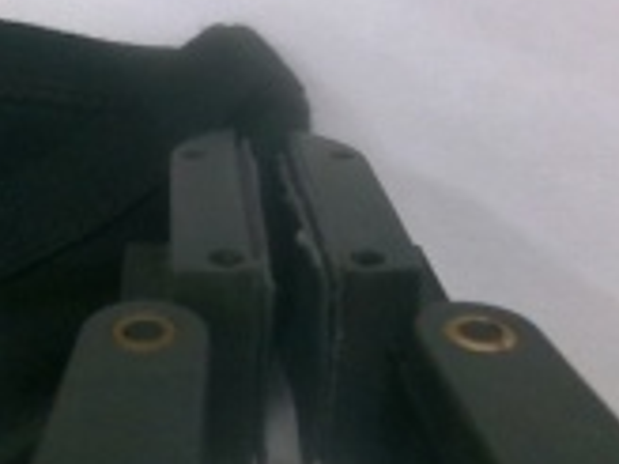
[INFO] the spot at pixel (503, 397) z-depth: 6.4 centimeters
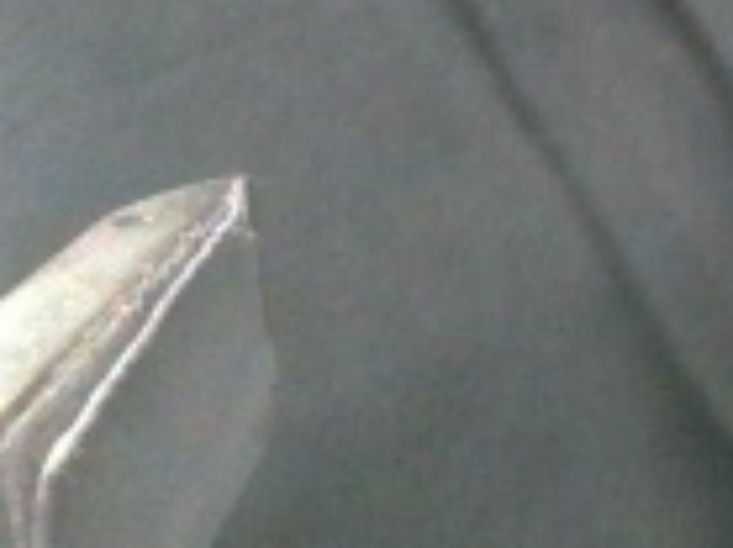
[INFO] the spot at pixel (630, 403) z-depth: 13.8 centimeters
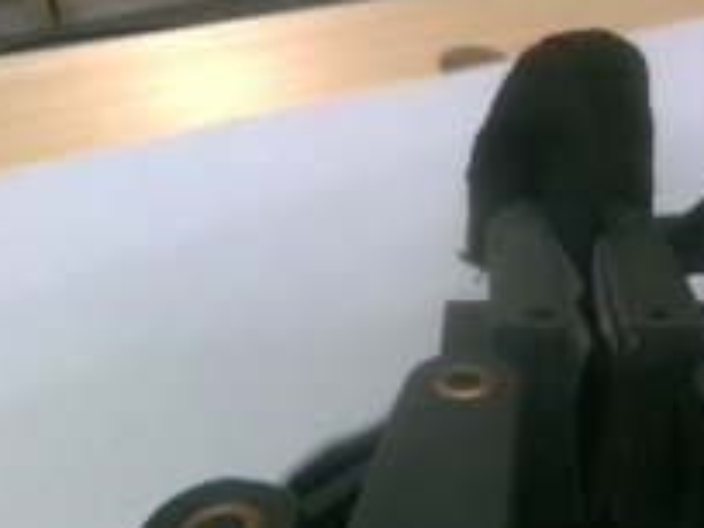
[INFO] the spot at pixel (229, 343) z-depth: 26.9 centimeters
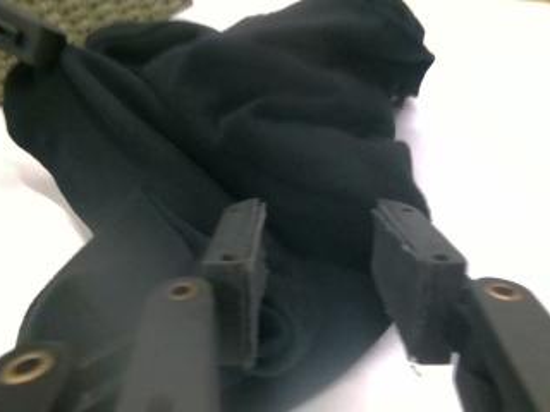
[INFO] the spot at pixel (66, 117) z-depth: 20.0 centimeters
